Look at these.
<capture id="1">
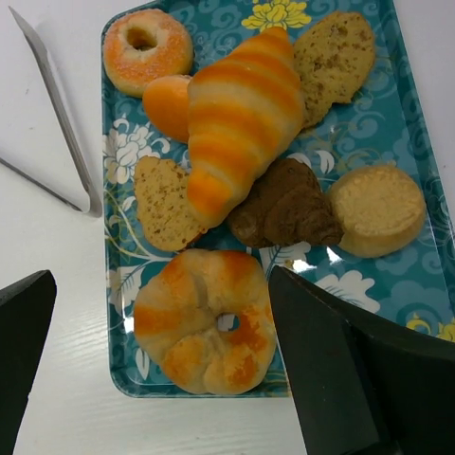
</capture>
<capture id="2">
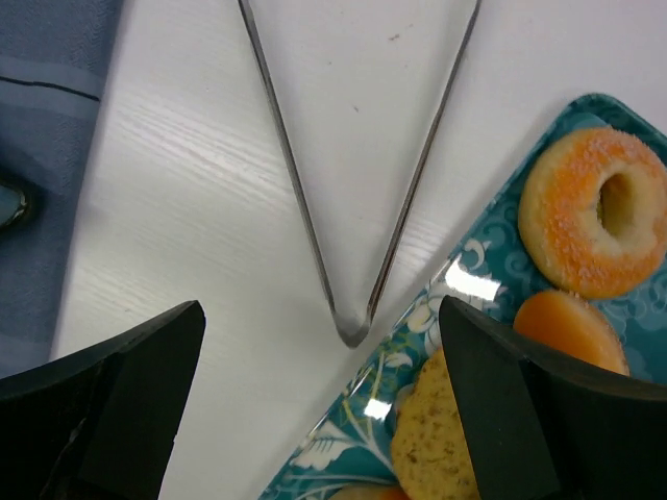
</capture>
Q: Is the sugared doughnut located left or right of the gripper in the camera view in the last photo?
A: right
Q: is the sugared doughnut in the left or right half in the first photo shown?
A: left
